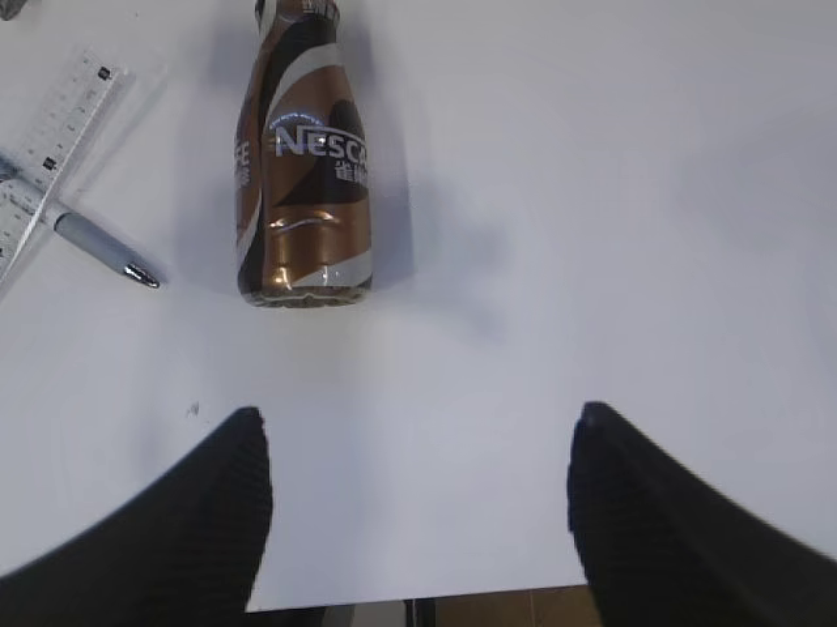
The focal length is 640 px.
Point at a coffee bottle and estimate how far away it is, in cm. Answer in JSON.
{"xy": [301, 143], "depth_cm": 25.9}
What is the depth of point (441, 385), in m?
0.310
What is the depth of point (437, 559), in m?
0.306
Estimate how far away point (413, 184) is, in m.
0.315
